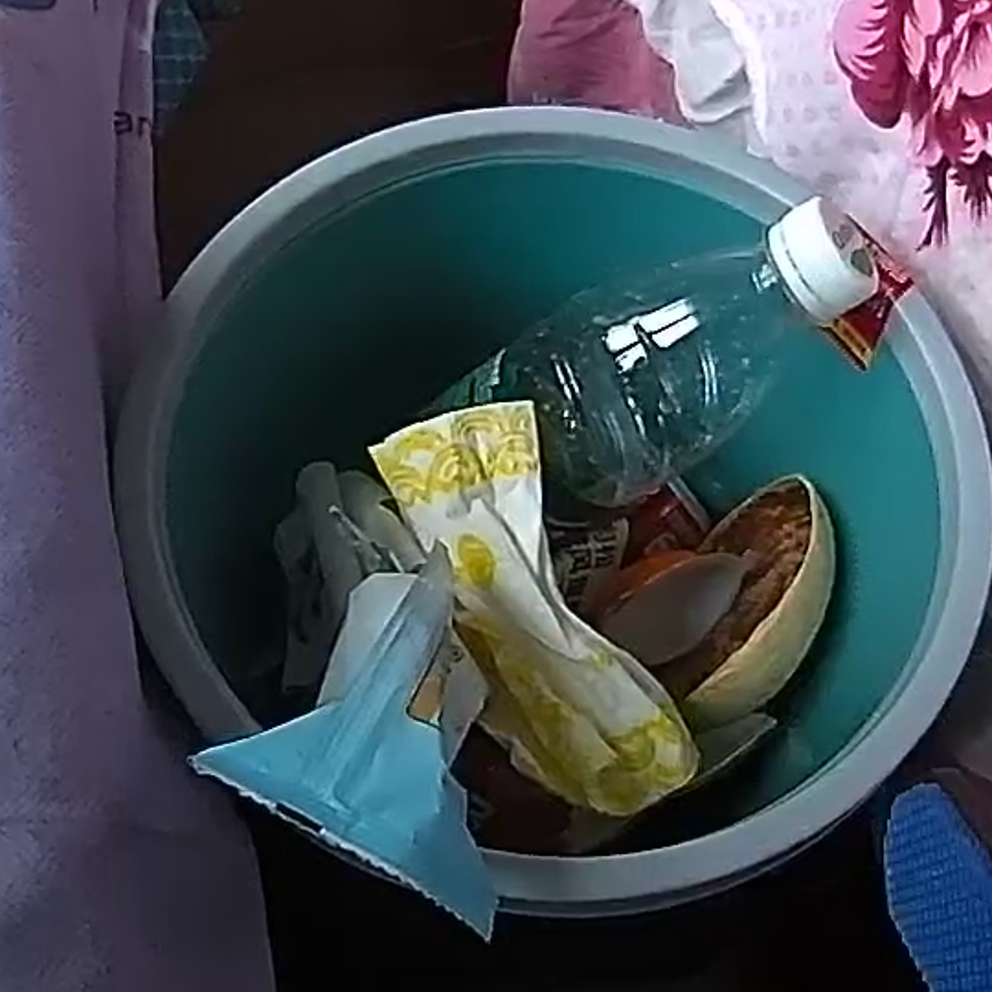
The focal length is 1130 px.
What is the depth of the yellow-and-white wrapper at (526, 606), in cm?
31.8
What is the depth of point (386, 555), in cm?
31.4
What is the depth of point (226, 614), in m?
0.329
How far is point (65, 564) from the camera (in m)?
0.229
